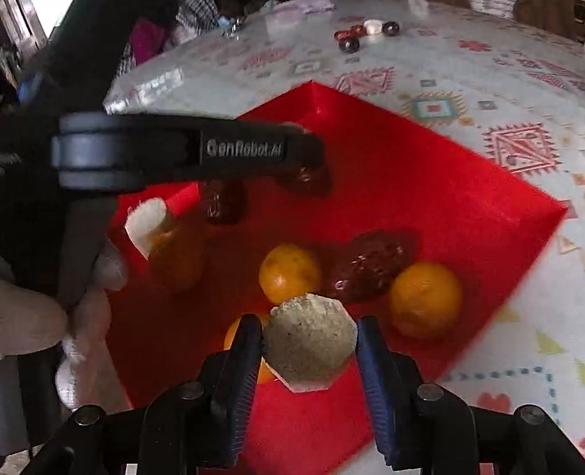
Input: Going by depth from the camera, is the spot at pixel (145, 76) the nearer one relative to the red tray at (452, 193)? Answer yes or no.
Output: no
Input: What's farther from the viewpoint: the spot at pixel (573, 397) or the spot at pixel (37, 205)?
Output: spot at pixel (573, 397)
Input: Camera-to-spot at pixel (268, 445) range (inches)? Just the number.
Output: 5.5
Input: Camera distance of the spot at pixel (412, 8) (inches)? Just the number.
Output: 21.4
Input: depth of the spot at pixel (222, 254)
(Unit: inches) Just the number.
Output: 8.6
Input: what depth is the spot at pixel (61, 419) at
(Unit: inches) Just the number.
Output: 4.1
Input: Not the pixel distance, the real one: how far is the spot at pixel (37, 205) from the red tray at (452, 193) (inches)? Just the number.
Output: 8.7
